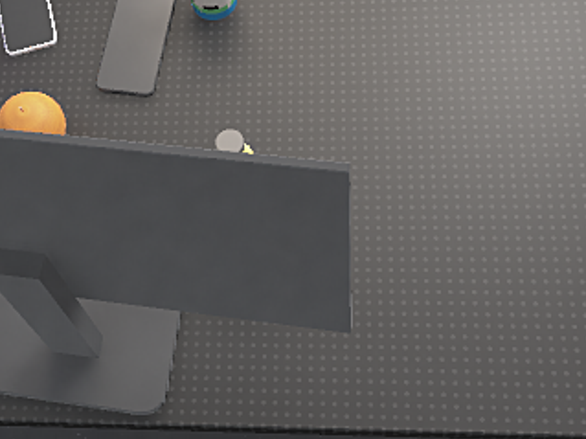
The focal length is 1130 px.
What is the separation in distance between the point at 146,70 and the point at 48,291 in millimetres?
440

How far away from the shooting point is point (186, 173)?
0.81 m

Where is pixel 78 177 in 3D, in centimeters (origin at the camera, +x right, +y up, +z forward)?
(-16.2, 3.2, 84.0)

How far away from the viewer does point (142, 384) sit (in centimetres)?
124.7

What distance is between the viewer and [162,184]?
2.725 ft

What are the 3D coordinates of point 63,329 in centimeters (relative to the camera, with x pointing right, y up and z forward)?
(-24.0, -11.6, 116.6)

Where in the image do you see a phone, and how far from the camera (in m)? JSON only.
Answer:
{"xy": [136, 39], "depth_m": 1.418}

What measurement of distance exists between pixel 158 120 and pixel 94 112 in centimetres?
8.4

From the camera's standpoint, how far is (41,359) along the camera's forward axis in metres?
1.26

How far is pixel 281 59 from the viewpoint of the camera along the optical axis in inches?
55.31

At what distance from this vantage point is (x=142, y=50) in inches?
55.55

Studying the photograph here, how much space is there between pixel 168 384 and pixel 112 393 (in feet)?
0.20

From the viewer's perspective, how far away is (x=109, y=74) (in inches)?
55.13

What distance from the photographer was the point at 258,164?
0.77 metres
